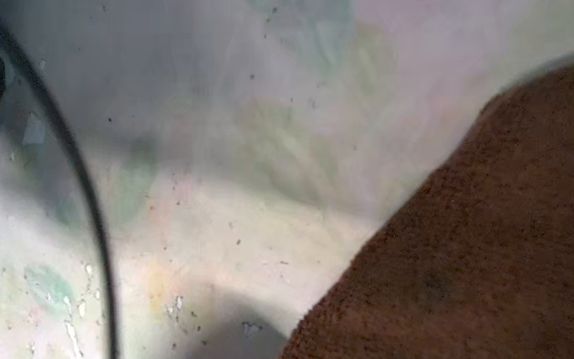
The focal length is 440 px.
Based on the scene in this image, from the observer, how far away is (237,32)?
143 mm

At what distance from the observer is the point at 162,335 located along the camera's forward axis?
0.148m

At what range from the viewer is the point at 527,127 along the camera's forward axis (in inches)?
3.52

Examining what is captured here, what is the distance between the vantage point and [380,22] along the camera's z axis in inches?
4.83

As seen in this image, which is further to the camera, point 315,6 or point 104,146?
point 104,146

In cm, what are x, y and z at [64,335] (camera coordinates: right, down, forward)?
(-9.5, 6.2, 17.2)

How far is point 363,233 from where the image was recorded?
118 millimetres

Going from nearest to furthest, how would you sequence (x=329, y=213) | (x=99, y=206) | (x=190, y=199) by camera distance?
(x=329, y=213) < (x=190, y=199) < (x=99, y=206)

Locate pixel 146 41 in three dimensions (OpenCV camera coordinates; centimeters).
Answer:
(-5.0, -4.3, 16.1)

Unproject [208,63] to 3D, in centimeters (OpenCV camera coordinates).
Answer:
(-2.6, -3.3, 14.7)

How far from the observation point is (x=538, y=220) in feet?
0.264

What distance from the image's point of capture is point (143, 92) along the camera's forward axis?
16.0cm

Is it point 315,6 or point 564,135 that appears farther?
point 315,6

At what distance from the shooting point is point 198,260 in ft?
0.468

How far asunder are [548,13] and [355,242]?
0.062m

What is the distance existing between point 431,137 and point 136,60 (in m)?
0.106

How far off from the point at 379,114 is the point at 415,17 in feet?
0.072

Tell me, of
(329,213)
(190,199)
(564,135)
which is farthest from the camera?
(190,199)

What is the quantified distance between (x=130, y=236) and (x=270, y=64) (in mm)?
76

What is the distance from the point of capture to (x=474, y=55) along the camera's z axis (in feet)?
0.365

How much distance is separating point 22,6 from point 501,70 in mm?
190

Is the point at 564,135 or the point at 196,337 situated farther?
the point at 196,337

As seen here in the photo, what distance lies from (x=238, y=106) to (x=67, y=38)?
8.9 centimetres
